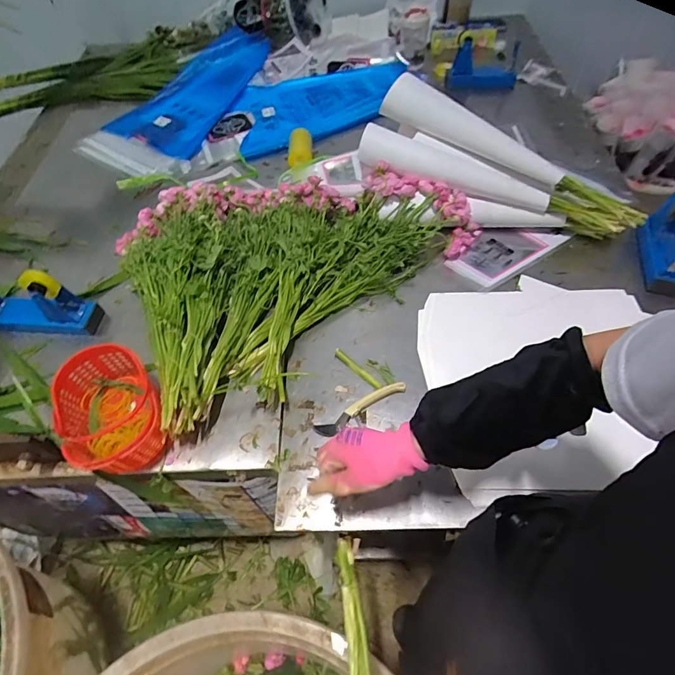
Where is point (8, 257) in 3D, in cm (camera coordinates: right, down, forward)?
(-76.6, -18.6, 97.6)

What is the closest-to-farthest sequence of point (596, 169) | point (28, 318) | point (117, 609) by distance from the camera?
point (28, 318) → point (596, 169) → point (117, 609)

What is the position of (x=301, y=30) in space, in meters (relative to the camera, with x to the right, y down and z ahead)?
(-0.147, -1.254, 1.702)

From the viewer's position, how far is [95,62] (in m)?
1.537

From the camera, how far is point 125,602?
3.984ft

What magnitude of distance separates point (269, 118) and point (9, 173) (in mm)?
768

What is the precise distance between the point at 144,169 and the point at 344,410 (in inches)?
36.40

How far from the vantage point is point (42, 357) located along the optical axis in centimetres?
79.2

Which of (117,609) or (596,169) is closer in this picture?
(596,169)

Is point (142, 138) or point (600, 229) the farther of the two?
point (142, 138)

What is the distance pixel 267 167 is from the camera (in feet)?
3.796

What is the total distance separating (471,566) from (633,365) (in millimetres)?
332

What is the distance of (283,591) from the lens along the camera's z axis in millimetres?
1212

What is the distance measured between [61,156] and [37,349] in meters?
0.725

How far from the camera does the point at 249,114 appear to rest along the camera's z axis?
1.300m

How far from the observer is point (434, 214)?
89.9cm

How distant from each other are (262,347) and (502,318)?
0.472 metres

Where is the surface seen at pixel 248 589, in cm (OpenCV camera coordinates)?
(-26.4, 74.6, 122.0)

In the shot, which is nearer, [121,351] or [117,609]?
[121,351]

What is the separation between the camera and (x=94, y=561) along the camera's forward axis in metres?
1.295

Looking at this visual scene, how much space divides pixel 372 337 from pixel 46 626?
906mm

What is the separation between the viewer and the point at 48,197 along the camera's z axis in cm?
128.7

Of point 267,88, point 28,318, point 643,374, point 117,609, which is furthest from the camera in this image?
point 267,88
